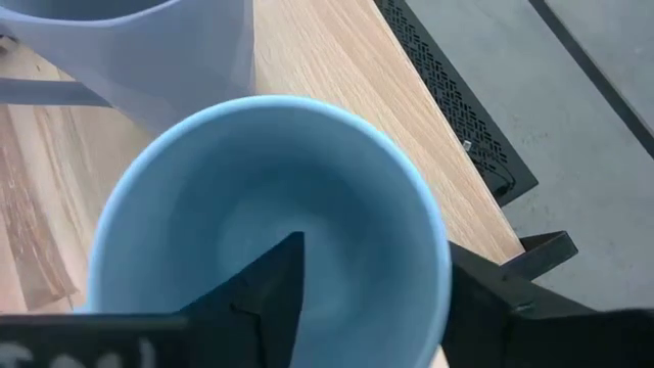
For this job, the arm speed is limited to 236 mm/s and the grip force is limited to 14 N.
### Which of the two, pixel (354, 353) or the bright light-blue mug at (235, 225), is further from the camera?
The bright light-blue mug at (235, 225) is deeper.

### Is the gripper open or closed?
The gripper is open, with its fingers apart.

### Of pixel (343, 287) and pixel (511, 136), which has the smaller depth?
It looks like pixel (343, 287) is nearer.

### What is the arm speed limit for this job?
236 mm/s

### So how much further back is pixel (237, 196) than pixel (273, 352), then? A rough figure will do.
Close to 7 centimeters.

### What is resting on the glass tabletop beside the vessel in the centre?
The tabletop is not glass but has a wood-grain surface, and a pale mug with a handle rests on it.

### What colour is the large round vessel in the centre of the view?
Light blue

